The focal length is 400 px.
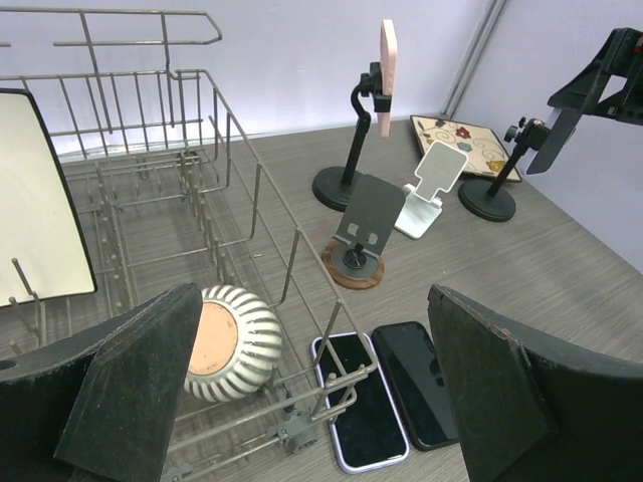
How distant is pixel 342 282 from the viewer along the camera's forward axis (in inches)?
21.55

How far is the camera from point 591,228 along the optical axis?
2.595ft

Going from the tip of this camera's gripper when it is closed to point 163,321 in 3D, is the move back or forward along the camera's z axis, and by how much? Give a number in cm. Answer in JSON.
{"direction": "back", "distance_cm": 3.7}

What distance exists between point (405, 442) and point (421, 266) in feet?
0.885

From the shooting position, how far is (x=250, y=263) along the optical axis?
546mm

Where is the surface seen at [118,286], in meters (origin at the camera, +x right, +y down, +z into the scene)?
(-0.246, 0.052, 0.473)

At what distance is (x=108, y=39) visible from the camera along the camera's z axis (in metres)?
0.566

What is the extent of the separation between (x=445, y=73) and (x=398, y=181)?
387 mm

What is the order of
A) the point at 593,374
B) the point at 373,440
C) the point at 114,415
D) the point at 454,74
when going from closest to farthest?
the point at 593,374, the point at 114,415, the point at 373,440, the point at 454,74

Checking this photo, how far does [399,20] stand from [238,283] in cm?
62.4

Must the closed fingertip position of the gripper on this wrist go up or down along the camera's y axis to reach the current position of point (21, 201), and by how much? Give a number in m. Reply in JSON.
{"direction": "up", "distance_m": 0.055}

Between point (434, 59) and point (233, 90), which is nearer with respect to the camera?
point (233, 90)

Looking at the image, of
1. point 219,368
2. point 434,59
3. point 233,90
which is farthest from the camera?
point 434,59

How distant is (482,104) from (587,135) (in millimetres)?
260

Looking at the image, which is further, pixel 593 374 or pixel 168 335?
pixel 168 335

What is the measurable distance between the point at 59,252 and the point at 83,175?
256 mm

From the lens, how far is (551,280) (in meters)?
0.640

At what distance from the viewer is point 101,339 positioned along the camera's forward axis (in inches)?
3.45

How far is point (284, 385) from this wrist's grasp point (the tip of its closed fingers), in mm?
281

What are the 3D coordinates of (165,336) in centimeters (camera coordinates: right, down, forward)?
(-4.6, 2.7, 11.4)

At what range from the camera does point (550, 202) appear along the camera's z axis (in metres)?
0.806

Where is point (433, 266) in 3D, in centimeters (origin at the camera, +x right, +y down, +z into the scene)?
(17.2, 3.6, 61.0)

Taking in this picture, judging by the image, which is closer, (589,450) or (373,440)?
(589,450)

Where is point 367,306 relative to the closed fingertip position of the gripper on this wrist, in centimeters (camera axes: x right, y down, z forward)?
(6.4, 6.7, 38.4)

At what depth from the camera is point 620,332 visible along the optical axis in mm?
590

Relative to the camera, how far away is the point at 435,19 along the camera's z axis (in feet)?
2.701

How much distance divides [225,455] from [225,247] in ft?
0.885
